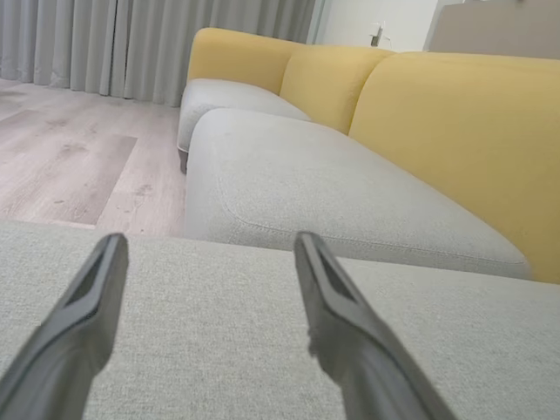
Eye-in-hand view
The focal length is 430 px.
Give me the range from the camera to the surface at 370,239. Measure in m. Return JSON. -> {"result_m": 0.69}
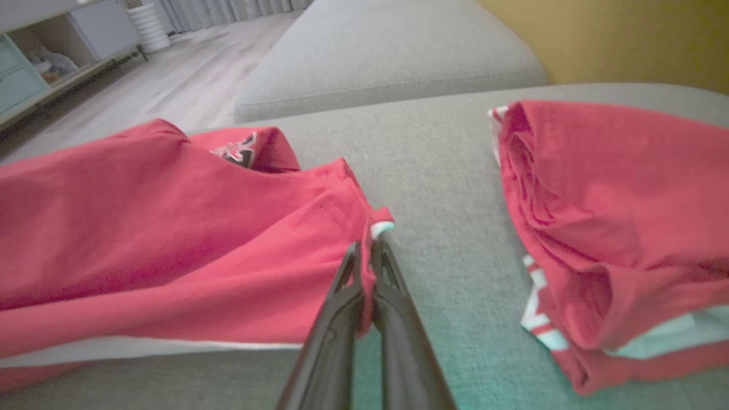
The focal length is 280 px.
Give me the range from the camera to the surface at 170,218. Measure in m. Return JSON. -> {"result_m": 0.13}
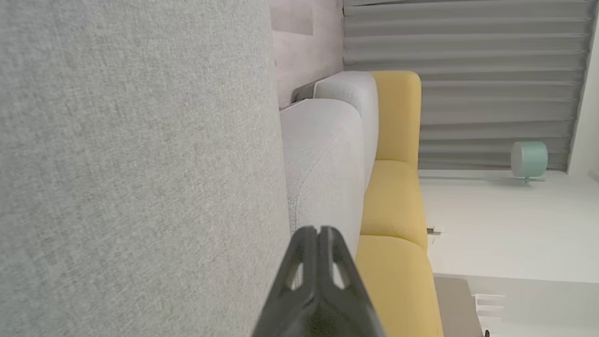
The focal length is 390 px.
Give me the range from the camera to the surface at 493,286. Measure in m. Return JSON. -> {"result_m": 1.90}
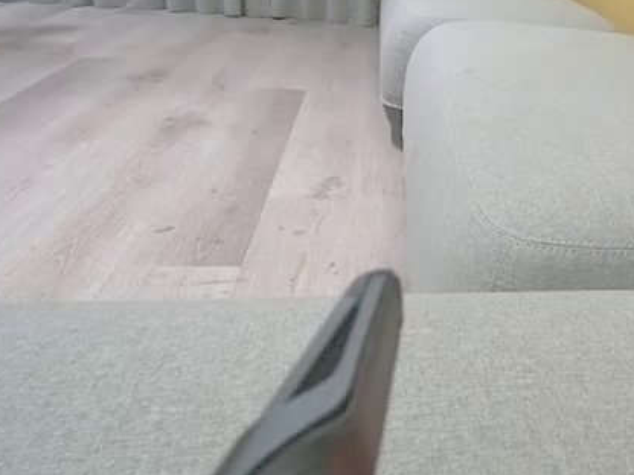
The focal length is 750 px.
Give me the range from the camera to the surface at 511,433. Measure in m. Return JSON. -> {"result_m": 0.28}
